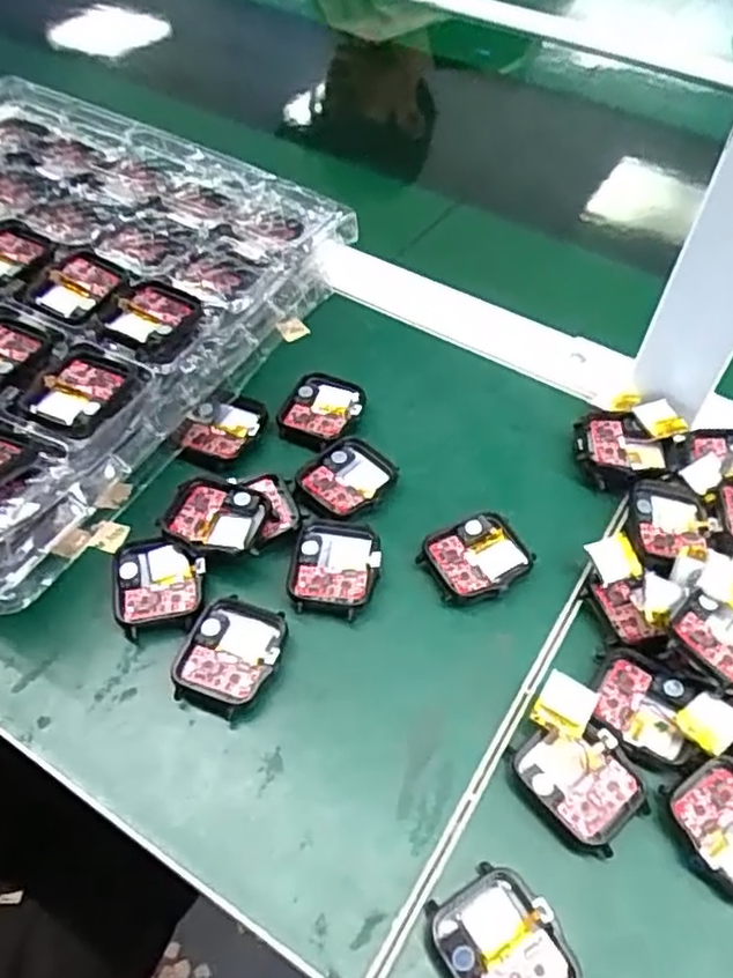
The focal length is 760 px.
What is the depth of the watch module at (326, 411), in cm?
39.3
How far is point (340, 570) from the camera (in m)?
0.332
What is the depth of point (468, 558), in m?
0.337
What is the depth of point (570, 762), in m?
0.275
